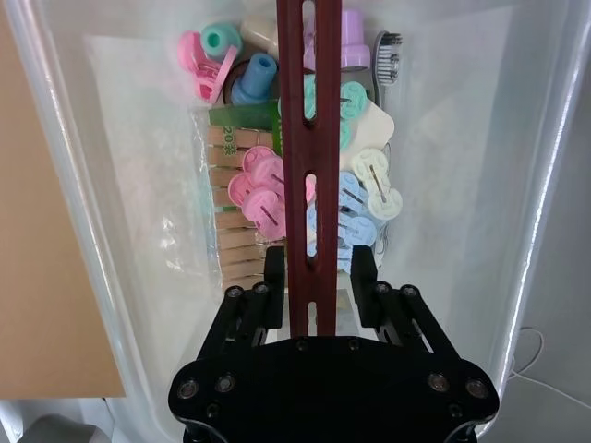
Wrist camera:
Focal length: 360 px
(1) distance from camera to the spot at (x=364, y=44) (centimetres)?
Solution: 24.8 centimetres
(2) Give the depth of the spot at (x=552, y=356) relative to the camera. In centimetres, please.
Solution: 107.8 centimetres
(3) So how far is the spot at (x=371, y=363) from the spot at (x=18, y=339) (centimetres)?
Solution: 46.1 centimetres
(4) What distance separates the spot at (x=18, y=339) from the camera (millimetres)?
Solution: 412 millimetres
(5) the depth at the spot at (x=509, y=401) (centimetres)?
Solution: 115.8 centimetres
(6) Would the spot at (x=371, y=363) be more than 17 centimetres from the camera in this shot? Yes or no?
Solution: No
